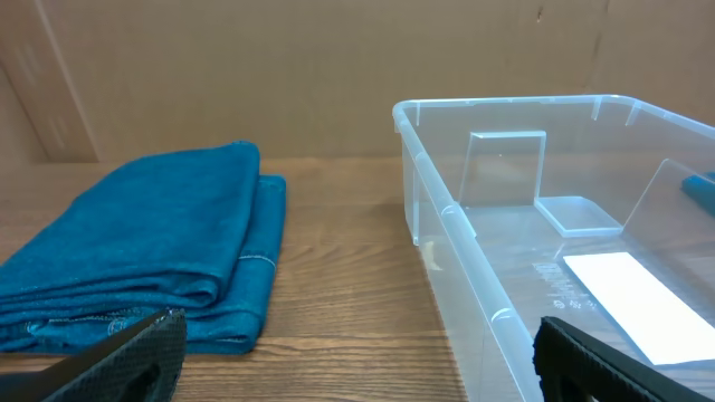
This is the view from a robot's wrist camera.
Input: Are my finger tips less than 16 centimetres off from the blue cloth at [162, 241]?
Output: no
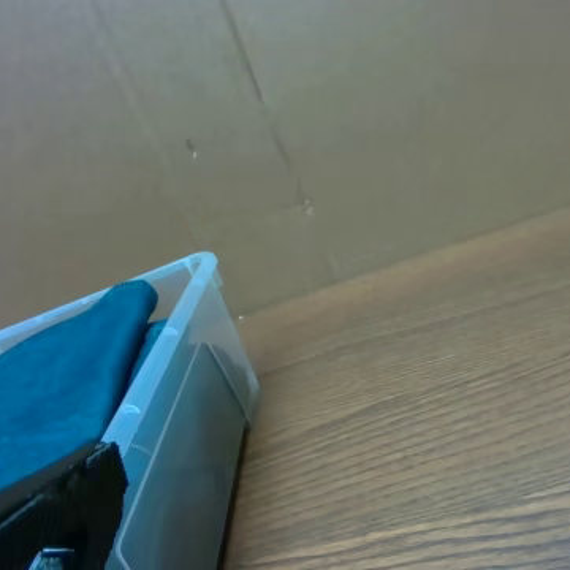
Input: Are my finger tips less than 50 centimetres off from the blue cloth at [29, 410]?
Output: yes
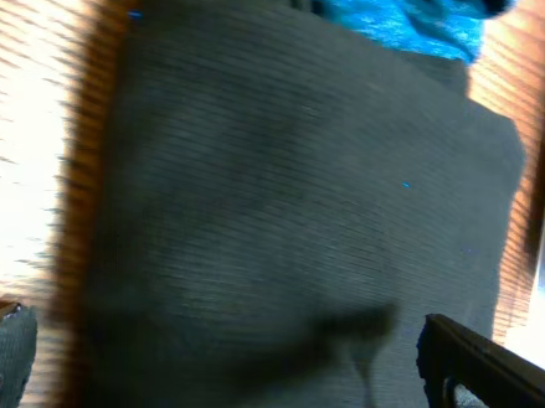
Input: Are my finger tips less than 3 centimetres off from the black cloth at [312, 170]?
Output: no
